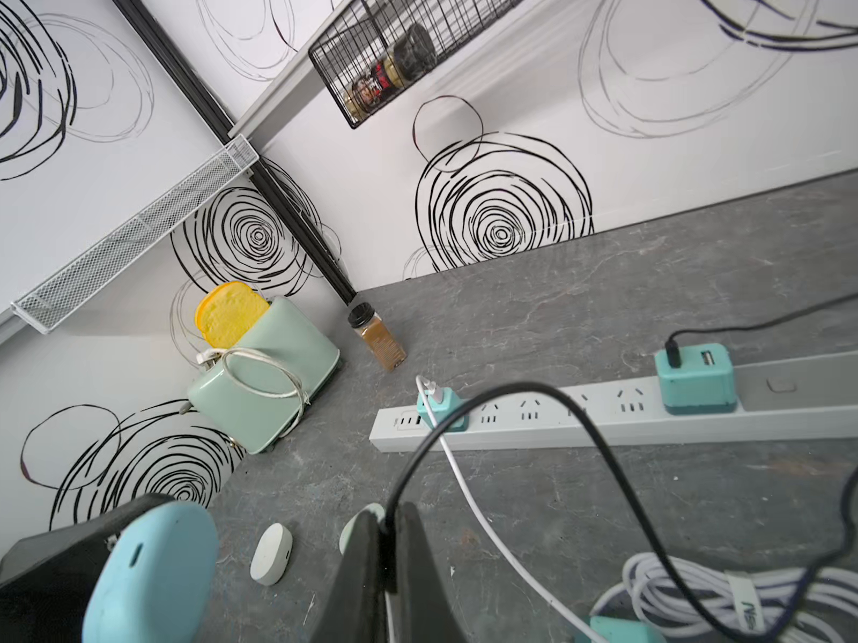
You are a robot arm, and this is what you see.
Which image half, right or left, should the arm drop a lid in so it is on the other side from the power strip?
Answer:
left
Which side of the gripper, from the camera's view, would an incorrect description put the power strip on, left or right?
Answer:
left
